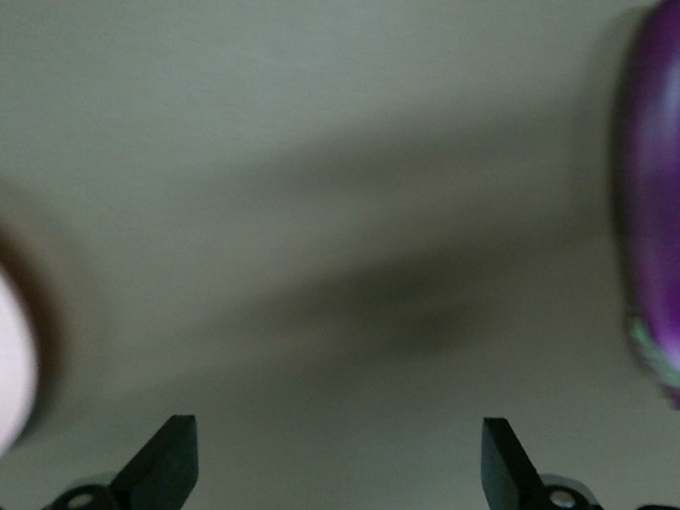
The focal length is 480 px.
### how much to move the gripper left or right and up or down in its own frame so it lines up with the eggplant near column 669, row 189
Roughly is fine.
right by 7 inches; up by 3 inches

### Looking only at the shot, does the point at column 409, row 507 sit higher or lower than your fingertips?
lower

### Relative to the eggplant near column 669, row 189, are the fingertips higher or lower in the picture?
lower

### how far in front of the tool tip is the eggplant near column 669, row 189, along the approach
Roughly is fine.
4 inches

